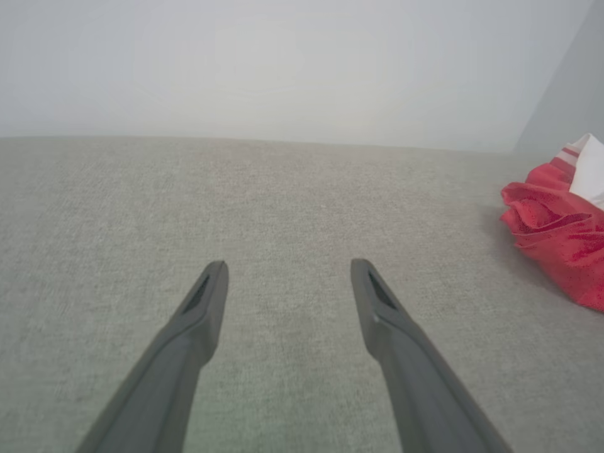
Query: Which sits in front relative to the camera, the point at (38,352) or the point at (29,260)? Use a full sentence.
Result: In this photo, of the point at (38,352) and the point at (29,260), the one closer to the camera is the point at (38,352).
Query: Between the point at (29,260) and the point at (60,105), what's the distance, in centimetres? Use a full sentence.
Result: distance from the point at (29,260) to the point at (60,105) is roughly 39.9 centimetres
Query: Determine whether the point at (548,318) is positioned farther from the camera than the point at (60,105).
Result: No
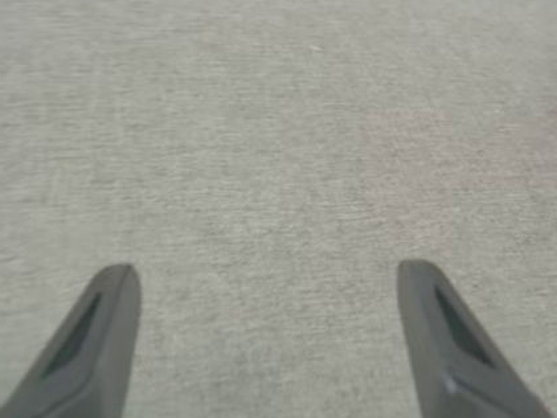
Query: Which sits in front relative to the camera, the point at (463,16) or the point at (201,386)? Use a full sentence.
Result: In this photo, of the point at (463,16) and the point at (201,386), the one closer to the camera is the point at (201,386).
Query: Between the point at (527,180) and the point at (463,16), what's the distance, in centimetres? Use a full sentence.
Result: distance from the point at (527,180) to the point at (463,16) is roughly 11.5 centimetres
Query: Determine whether the point at (445,330) is positioned farther from the camera than the point at (527,180).
Result: No
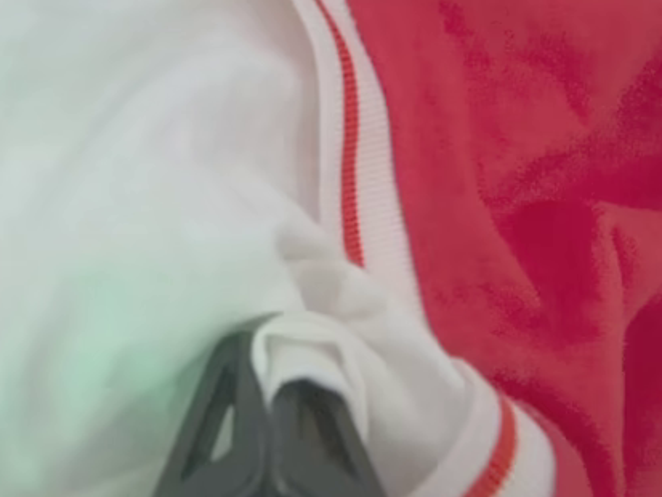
Query: Which sits in front relative to the camera, the point at (331,400) or the point at (26,135)? Use a full sentence.
Result: In this photo, of the point at (331,400) and the point at (26,135), the one closer to the camera is the point at (331,400).
Query: Between the point at (7,8) and the point at (331,400), what's the distance, in centimetres? Use a full sentence.
Result: distance from the point at (7,8) to the point at (331,400) is roughly 8.0 centimetres
Query: Determine whether the point at (659,197) is positioned farther from the camera than the point at (72,100).
Result: Yes
